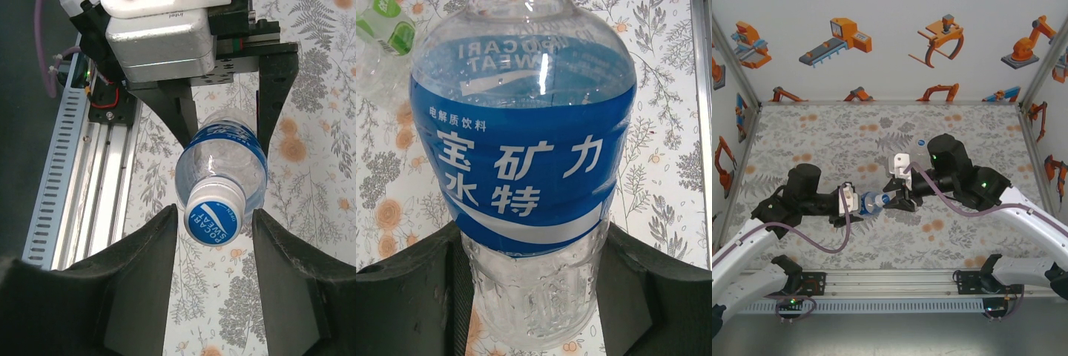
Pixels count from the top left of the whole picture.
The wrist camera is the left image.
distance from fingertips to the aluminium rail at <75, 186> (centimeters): 35.2
